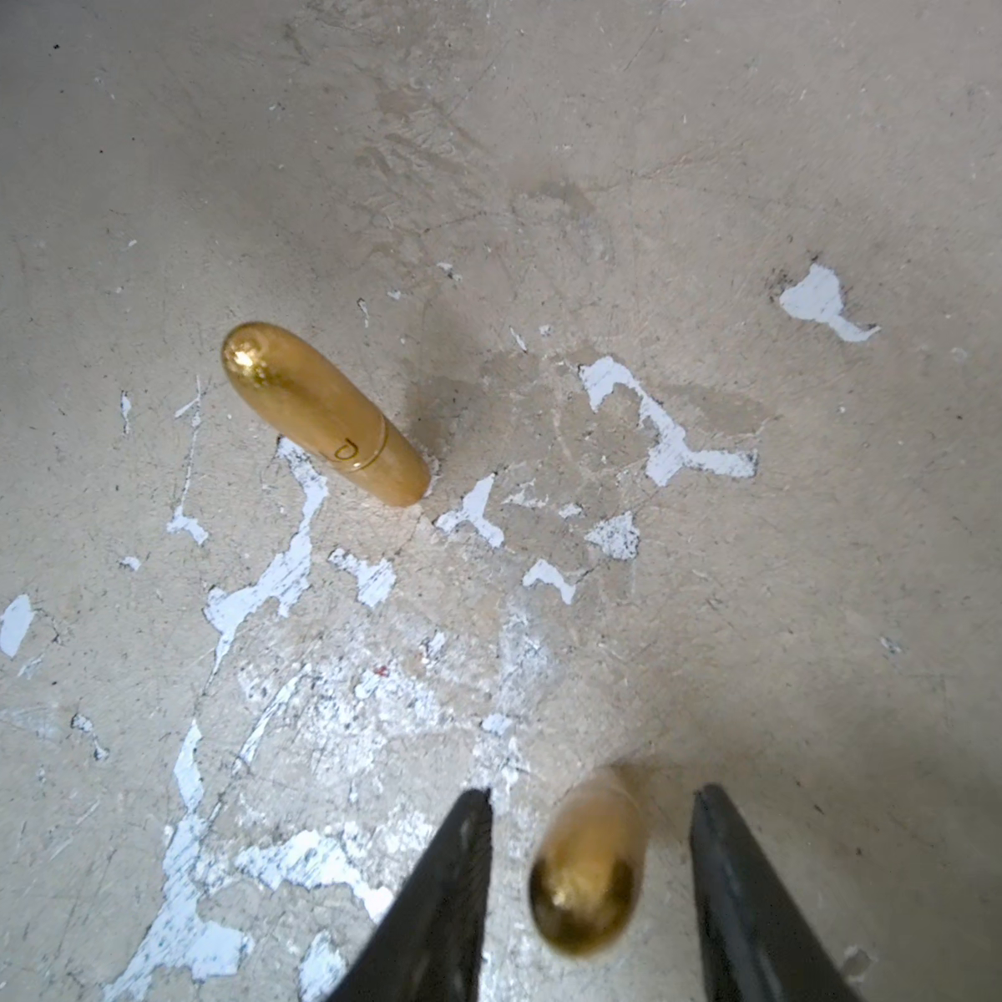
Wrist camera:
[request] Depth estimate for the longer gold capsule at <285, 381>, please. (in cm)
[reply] about 11.6 cm
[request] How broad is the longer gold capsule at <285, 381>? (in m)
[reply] about 0.018 m
